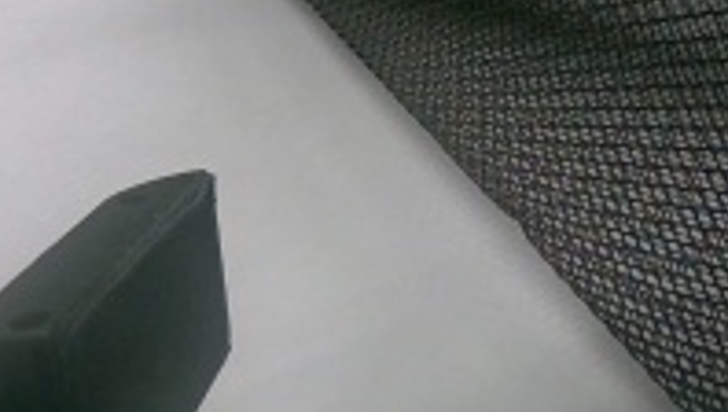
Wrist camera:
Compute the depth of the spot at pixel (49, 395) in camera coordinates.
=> 7.4 cm
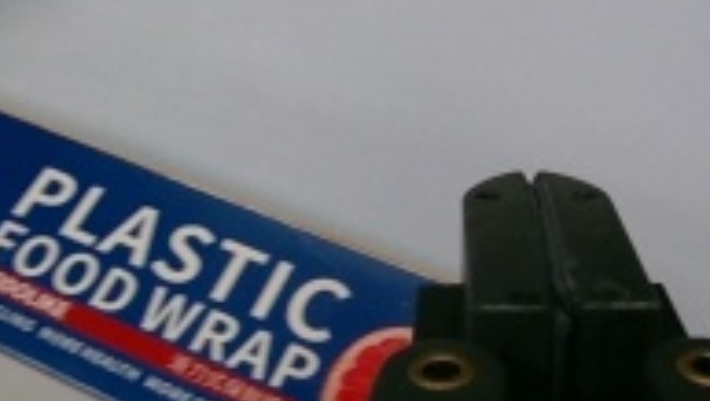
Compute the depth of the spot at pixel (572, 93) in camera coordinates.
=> 25.4 cm
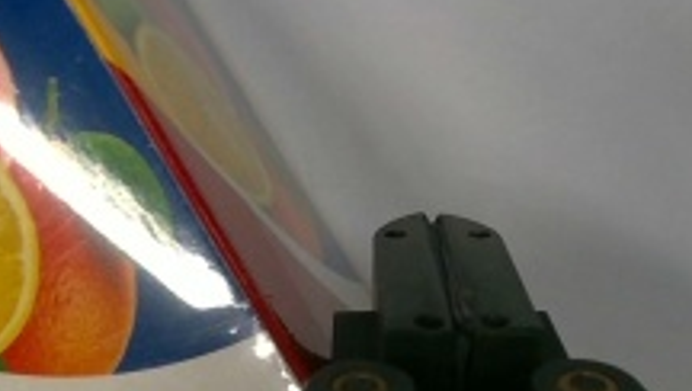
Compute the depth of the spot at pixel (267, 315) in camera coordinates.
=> 9.1 cm
